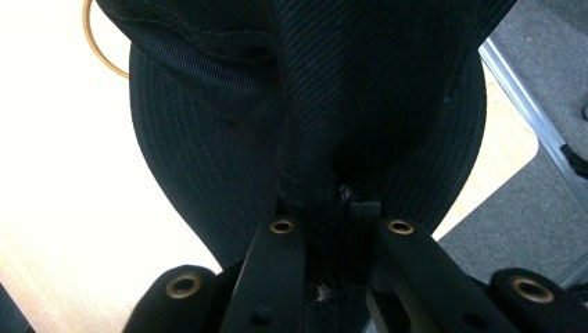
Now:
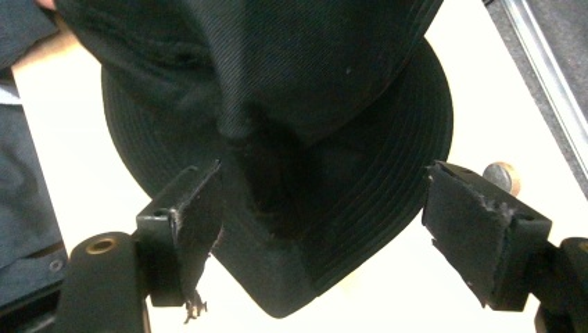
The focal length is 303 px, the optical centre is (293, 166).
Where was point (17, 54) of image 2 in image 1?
out of view
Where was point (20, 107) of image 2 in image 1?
out of view
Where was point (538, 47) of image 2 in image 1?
out of view
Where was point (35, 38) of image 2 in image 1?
out of view
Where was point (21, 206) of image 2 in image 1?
out of view
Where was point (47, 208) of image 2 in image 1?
out of view
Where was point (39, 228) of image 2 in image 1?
out of view
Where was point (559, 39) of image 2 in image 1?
out of view
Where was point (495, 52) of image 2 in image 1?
out of view
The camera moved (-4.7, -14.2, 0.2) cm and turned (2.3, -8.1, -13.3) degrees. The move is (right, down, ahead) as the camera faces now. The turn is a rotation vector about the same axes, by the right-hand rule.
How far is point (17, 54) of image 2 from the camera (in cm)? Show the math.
Same point in image 1: out of view, so can't triangulate
Estimated depth ~ 37.9 cm
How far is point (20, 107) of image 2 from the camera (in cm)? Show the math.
Same point in image 1: out of view, so can't triangulate
Estimated depth ~ 44.4 cm
